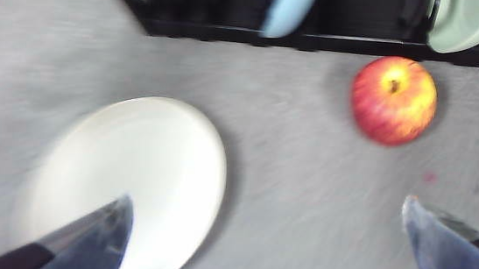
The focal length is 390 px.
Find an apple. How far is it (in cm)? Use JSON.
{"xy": [393, 88], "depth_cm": 32.0}
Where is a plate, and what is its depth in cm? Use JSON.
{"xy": [151, 149], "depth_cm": 41.8}
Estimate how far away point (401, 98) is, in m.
0.313
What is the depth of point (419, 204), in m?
0.123
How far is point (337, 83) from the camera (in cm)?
40.5
